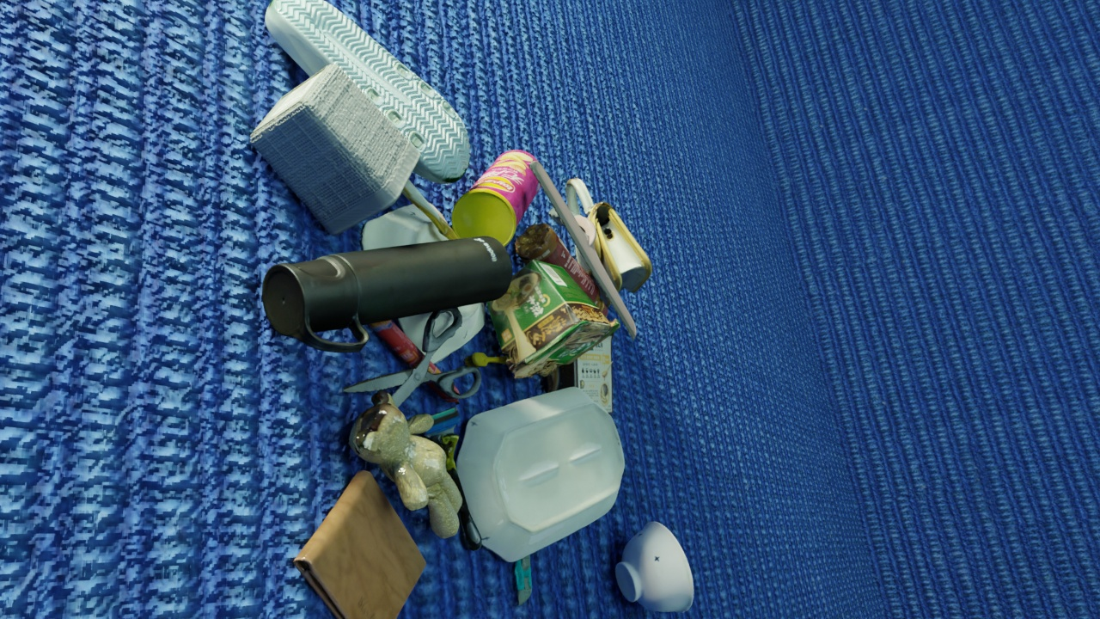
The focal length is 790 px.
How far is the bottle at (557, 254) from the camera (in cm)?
108.1
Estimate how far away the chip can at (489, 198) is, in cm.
94.1
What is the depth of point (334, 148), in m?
0.67
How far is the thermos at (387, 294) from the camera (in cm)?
71.7
